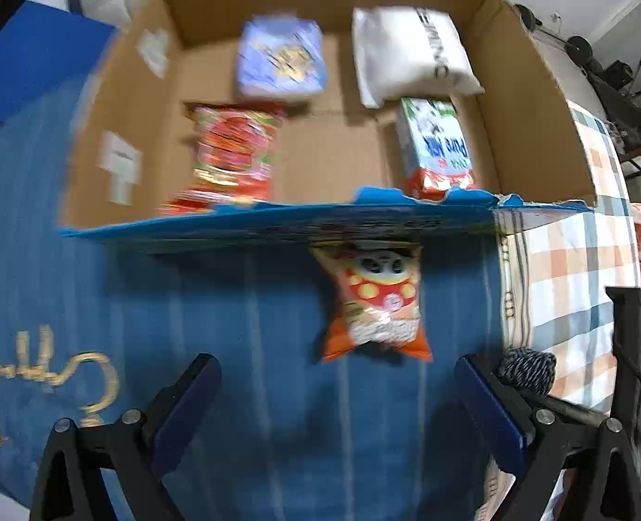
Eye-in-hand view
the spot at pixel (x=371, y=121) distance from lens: 0.23 m
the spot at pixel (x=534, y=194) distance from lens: 0.19 m
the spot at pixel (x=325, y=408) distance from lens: 0.21 m
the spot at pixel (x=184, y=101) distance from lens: 0.23 m
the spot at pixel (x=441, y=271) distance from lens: 0.22 m
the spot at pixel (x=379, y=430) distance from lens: 0.21 m
